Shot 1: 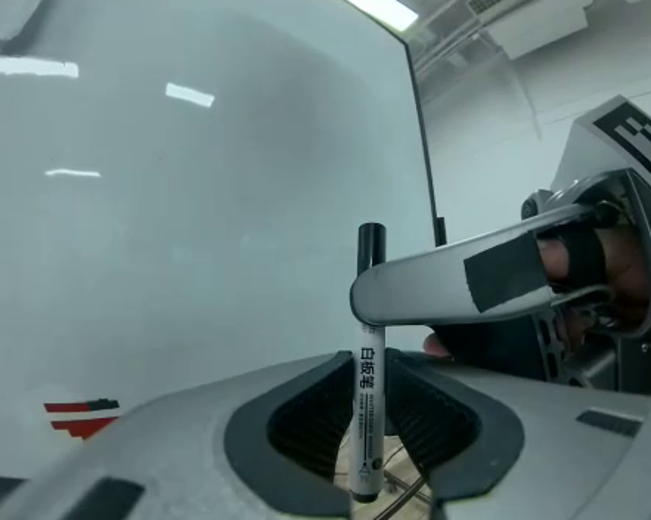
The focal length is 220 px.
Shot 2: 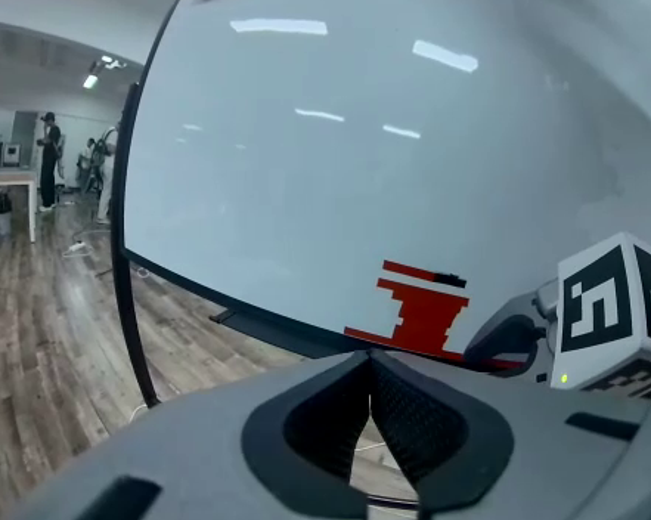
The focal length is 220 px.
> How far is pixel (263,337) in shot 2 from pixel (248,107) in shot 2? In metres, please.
approximately 0.279 m
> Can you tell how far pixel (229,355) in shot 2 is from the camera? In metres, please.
approximately 1.238 m
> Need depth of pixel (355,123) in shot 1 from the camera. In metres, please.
approximately 0.372 m
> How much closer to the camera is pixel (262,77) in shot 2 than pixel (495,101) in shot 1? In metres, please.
1.392 m
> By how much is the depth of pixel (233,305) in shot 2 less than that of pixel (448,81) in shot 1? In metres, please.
1.648 m
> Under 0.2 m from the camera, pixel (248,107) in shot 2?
no
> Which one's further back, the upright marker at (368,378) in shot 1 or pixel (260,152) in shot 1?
pixel (260,152) in shot 1
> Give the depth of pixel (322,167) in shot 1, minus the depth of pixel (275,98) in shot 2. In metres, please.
0.107 m
